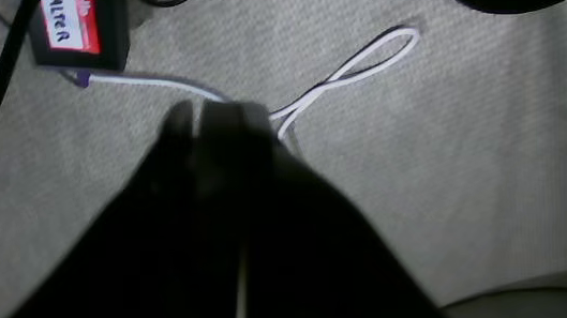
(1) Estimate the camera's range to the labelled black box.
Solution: 555 millimeters
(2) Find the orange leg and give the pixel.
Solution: I don't see the orange leg anywhere in the frame.
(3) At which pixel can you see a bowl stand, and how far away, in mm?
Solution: I can't answer that: there isn't a bowl stand in the photo.
